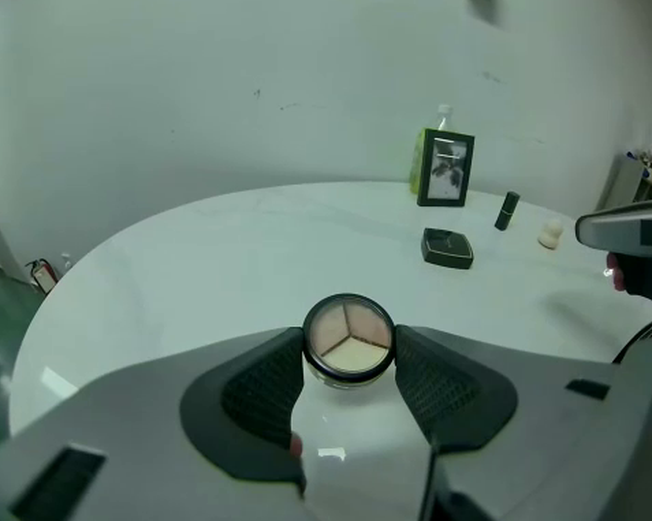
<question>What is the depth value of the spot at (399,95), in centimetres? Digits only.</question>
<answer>36.4</answer>
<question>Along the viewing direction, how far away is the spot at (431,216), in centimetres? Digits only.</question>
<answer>35.0</answer>
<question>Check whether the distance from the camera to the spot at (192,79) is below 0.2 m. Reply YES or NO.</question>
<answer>NO</answer>
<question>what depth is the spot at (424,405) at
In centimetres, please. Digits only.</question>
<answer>6.8</answer>
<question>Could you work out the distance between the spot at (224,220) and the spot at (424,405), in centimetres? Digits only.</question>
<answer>36.5</answer>
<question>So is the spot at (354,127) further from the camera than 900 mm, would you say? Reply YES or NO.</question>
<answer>NO</answer>
